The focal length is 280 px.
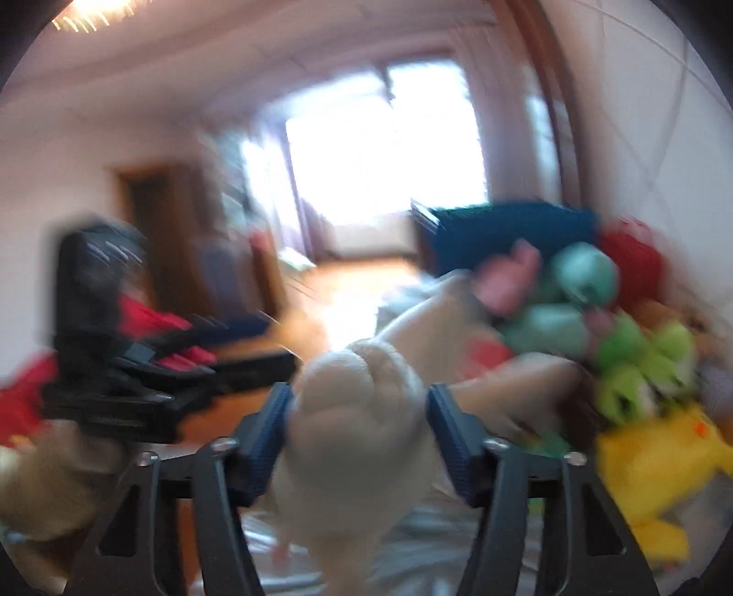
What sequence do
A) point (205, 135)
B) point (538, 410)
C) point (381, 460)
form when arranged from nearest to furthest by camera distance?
point (381, 460) < point (538, 410) < point (205, 135)

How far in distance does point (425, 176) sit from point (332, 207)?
1343 mm

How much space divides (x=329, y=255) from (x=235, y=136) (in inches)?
72.44

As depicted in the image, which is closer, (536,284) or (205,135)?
(536,284)

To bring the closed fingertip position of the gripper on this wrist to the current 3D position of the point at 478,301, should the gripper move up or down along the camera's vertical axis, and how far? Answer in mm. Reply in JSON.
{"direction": "up", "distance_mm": 61}

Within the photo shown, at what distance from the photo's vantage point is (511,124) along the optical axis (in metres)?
1.505

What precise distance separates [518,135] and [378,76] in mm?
1246

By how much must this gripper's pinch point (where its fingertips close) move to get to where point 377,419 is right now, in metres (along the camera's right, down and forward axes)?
(0.005, 0.003, -0.028)

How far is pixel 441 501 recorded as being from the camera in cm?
30.5

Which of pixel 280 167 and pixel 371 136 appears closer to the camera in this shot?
pixel 371 136

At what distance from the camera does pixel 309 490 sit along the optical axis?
10.5cm

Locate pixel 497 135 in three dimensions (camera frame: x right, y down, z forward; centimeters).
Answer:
(96.9, -127.7, 155.4)

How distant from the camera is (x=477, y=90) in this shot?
4.622 feet

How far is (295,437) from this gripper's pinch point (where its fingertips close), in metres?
0.042

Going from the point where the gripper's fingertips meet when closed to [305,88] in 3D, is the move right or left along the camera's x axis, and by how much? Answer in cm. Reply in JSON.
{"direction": "left", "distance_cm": 52.2}

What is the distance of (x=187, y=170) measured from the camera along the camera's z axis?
2.403 m

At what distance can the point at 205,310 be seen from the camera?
3079 millimetres

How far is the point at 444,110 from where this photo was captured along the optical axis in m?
1.772

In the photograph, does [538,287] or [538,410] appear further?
[538,287]

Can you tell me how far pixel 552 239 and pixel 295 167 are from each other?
298.8cm

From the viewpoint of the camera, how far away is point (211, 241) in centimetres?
276.2

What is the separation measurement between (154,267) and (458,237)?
355.4cm

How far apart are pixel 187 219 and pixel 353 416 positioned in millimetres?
3375

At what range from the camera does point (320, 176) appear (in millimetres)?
2936

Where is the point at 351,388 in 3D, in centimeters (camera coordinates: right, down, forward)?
(-0.4, 2.7, 10.1)

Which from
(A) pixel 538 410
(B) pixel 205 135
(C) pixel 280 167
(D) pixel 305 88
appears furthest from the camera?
(C) pixel 280 167

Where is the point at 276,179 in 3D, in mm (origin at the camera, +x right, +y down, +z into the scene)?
(-986, -1562, 2903)
